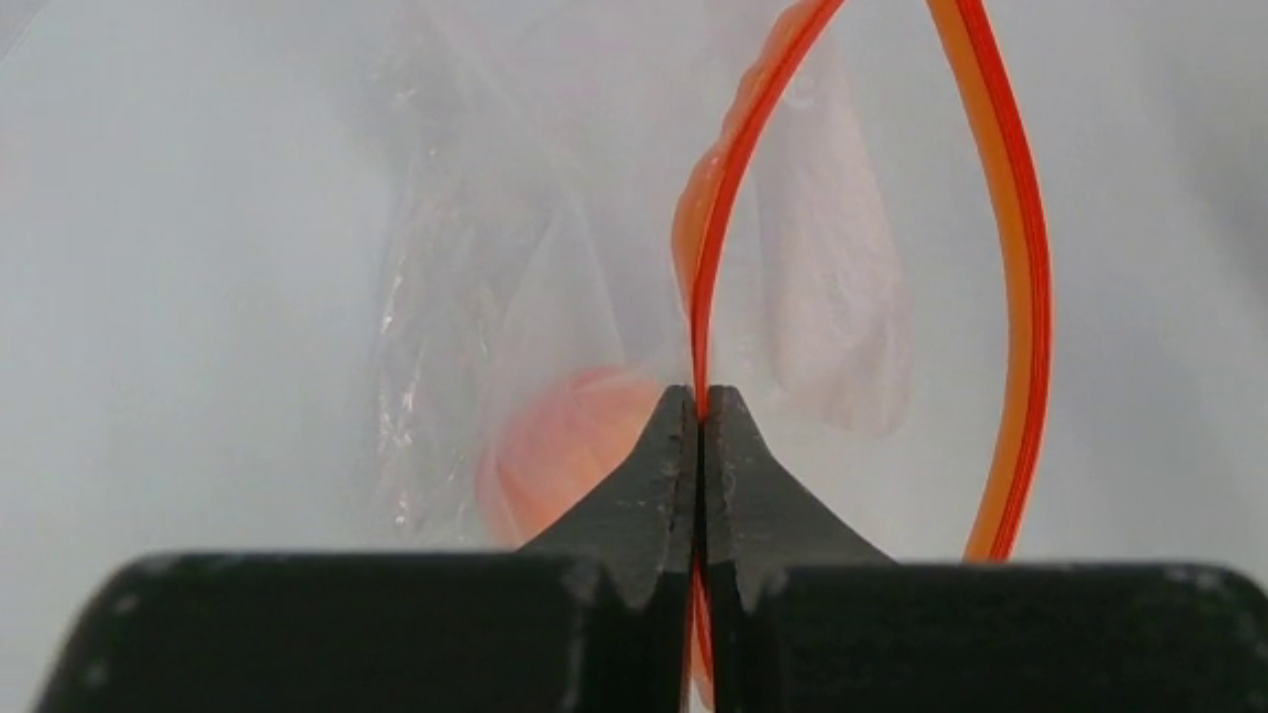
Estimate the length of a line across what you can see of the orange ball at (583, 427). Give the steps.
Actual size ≈ 7.1 cm
Opposite edges: (498, 502), (641, 377)
Size in the image = √((641 - 498)² + (502 - 377)²) = 190 px
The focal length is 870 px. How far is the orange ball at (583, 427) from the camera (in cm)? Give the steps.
Distance = focal length × actual size / size in the image = 870 × 7.1 / 190 = 32.5 cm
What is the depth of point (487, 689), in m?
0.032
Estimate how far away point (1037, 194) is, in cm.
38.5
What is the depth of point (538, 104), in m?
0.378
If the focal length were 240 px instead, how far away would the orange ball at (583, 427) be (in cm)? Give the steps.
Distance = focal length × actual size / size in the image = 240 × 7.1 / 190 = 9.0 cm
